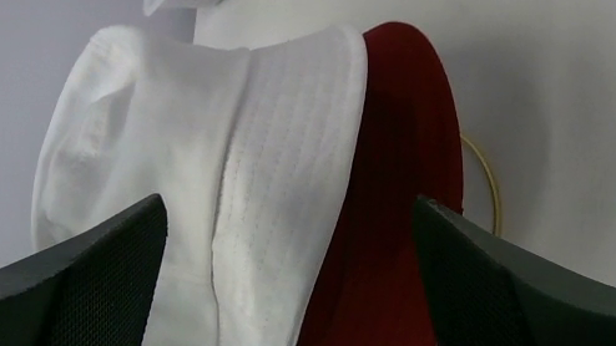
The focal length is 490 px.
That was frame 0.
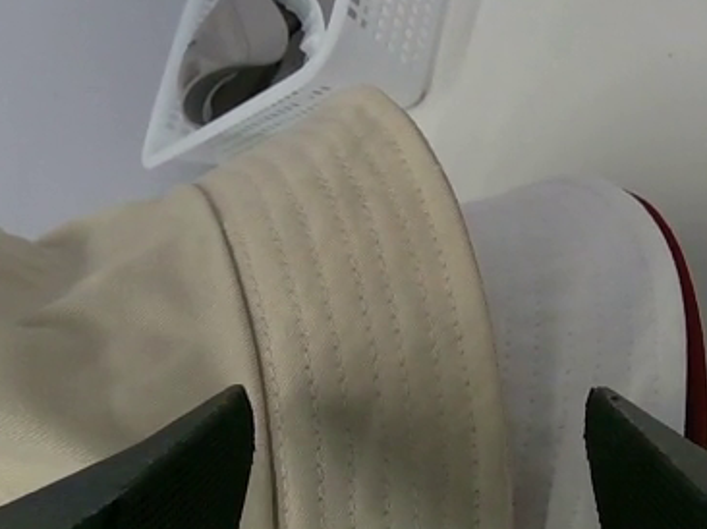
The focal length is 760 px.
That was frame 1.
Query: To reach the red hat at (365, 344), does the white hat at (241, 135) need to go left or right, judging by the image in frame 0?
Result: right
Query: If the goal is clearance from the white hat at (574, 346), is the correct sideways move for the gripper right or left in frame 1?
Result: left
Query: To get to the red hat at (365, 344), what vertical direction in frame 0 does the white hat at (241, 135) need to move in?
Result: down
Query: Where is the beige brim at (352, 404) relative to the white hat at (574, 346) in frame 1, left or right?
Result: left
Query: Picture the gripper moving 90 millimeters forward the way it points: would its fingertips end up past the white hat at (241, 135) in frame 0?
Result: Yep.
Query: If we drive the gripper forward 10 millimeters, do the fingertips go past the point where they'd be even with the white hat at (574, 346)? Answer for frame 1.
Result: Nope.
